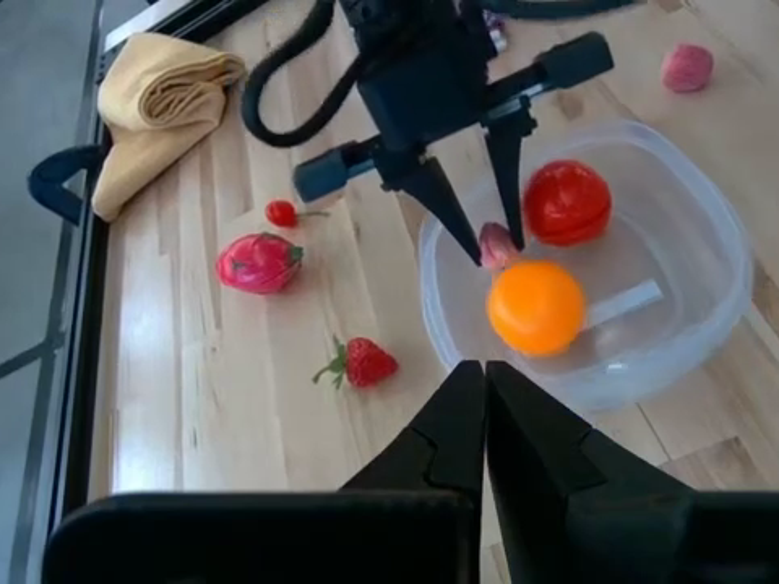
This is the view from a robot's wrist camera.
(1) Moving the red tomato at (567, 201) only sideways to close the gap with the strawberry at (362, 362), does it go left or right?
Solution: left
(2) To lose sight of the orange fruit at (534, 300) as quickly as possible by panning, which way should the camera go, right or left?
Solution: left
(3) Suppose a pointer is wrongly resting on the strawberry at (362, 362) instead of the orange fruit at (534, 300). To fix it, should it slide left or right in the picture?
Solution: right
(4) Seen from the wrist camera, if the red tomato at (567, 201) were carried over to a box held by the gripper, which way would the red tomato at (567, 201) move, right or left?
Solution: left
